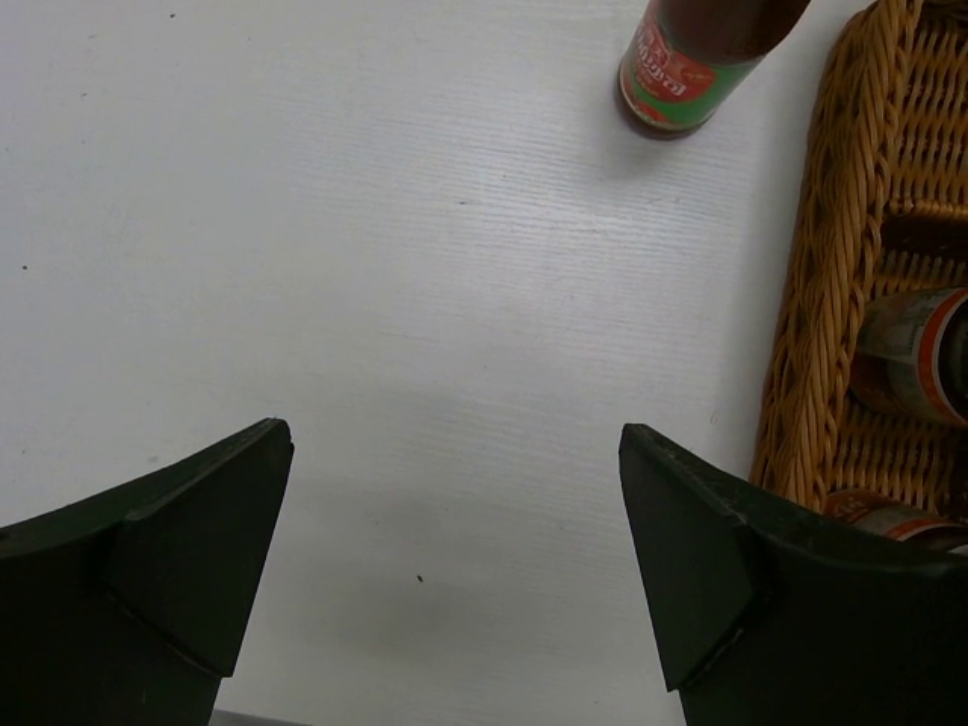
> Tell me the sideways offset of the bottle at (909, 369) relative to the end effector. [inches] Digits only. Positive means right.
7.4
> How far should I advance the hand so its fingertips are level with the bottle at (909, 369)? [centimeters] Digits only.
7.5
